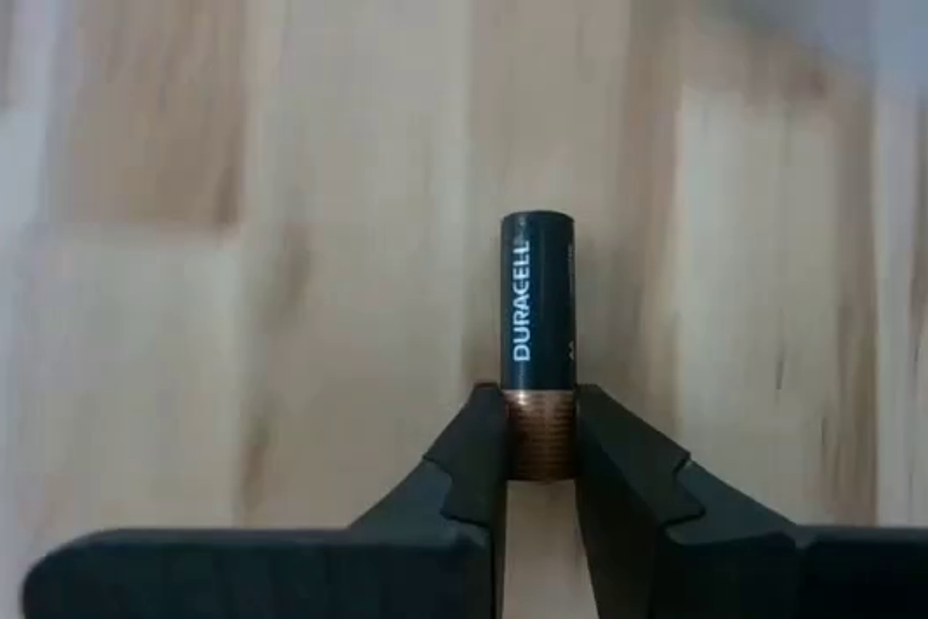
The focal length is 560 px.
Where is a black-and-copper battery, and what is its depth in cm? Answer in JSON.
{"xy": [537, 232], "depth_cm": 10.3}
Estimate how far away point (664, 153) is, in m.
0.124
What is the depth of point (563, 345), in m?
0.102
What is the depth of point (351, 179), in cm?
11.8
